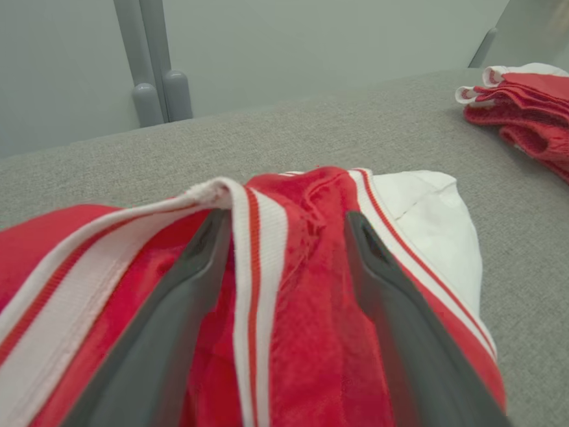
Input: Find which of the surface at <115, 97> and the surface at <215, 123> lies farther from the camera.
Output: surface at <115, 97>
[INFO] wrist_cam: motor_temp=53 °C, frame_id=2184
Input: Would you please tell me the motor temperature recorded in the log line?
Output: The recorded motor temperature is 53 °C.
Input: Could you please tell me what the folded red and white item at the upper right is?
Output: A folded piece of cloth
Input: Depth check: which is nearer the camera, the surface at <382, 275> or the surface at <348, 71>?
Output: surface at <382, 275>
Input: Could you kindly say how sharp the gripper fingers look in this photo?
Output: Blurry and out of focus
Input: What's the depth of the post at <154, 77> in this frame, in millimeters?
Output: 491
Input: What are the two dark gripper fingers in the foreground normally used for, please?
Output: They are normally used for grasping and holding objects.
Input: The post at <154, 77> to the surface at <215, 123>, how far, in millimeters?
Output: 313
